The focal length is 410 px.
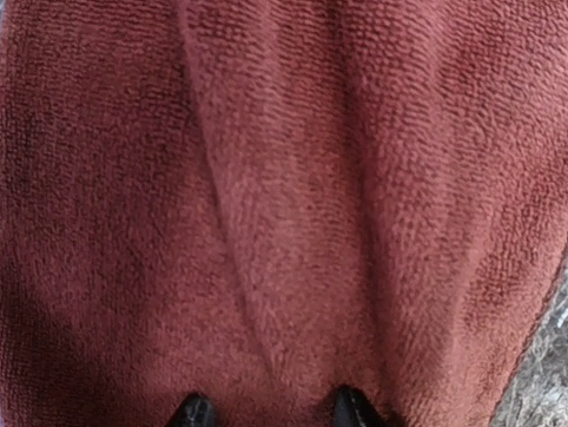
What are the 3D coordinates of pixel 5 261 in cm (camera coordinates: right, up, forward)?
(-7.0, -1.3, 8.5)

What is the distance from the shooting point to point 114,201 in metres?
0.08

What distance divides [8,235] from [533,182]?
121 mm

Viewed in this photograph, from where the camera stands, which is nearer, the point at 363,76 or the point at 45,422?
the point at 363,76

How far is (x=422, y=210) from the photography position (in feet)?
0.25

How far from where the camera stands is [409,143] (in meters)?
0.07

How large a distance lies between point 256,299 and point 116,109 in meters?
0.05

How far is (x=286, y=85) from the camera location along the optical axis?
74 millimetres

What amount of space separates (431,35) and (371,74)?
1.4 centimetres

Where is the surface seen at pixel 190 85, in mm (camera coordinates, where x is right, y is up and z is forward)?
(-19, 26, 79)

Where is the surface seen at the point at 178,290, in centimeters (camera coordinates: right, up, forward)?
(-2.4, -1.8, 8.9)

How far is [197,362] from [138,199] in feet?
0.14

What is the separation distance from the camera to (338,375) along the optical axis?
92mm

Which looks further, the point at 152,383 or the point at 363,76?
the point at 152,383

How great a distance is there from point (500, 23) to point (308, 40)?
4.0 cm

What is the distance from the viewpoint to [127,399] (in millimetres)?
96

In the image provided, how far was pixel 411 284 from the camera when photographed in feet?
0.27

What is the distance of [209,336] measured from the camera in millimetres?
92

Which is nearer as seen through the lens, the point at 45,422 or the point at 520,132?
the point at 520,132

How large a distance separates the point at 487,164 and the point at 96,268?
8.9 cm

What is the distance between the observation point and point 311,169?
7.9 cm
